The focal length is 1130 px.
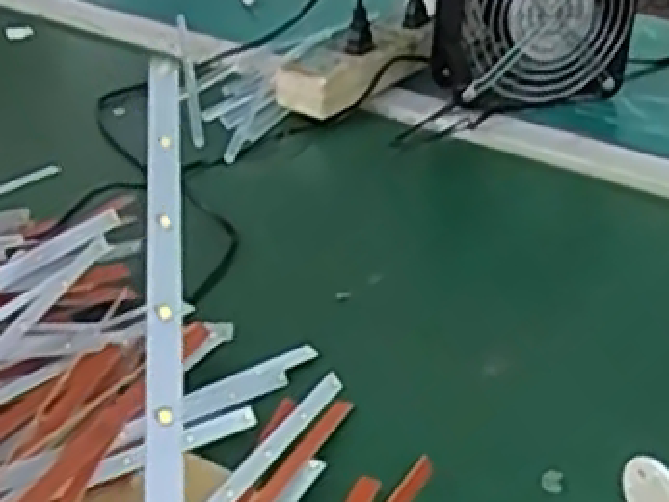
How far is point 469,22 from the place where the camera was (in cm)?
89.2

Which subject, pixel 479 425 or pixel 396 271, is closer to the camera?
pixel 479 425

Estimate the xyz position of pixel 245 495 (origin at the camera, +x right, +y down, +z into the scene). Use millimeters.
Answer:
(-39, 108, 504)

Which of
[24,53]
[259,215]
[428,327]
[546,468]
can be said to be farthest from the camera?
[24,53]

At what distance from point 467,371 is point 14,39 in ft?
2.349

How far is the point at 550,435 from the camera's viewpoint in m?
0.565

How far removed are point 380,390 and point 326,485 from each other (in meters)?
0.083

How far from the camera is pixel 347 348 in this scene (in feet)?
2.064

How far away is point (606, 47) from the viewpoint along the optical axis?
0.919 meters

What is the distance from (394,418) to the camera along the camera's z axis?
0.571 meters

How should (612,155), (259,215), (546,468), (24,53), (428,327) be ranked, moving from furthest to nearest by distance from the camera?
1. (24,53)
2. (612,155)
3. (259,215)
4. (428,327)
5. (546,468)

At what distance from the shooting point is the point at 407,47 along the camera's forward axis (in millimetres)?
956

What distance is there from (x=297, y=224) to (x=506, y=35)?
0.248 metres

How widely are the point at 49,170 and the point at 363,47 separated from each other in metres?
0.304

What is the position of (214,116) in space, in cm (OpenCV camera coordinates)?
(-9.7, -10.9, 92.1)

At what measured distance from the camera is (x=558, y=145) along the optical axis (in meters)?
0.871

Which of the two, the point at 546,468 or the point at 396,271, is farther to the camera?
the point at 396,271

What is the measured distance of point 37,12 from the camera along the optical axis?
3.952 feet

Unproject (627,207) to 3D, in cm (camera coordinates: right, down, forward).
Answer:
(20.8, -3.1, 80.3)

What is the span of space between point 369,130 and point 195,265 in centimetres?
25.3

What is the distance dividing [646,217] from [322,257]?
0.774ft

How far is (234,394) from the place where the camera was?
0.583m

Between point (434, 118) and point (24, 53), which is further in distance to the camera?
point (24, 53)
